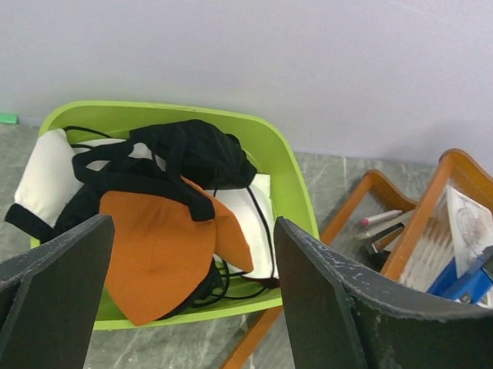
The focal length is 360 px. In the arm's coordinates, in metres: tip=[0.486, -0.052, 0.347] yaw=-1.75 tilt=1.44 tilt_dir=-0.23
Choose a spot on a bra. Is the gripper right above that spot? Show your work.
Bra: pixel (159, 245)
Spot straight below the gripper: (109, 324)
Error right in the picture: about 0.035 m
Error up in the picture: about 0.075 m
Picture right, in the arm's axes = (cos(yaw), sin(yaw)) = (cos(-1.75), sin(-1.75)) = (-0.178, -0.984)
Picture up, in the arm's axes = (-sin(yaw), cos(yaw)) = (0.984, -0.178)
Move = error right * picture right + error up * picture up = 0.035 * (-0.178, -0.984) + 0.075 * (0.984, -0.178) = (0.068, -0.048) m
New position = tip + move = (0.486, -0.052) + (0.068, -0.048) = (0.554, -0.100) m
Distance to move = sqrt(0.068^2 + (-0.048)^2) = 0.083 m
Lined up (within 0.02 m)? 0.083 >= 0.02, so no
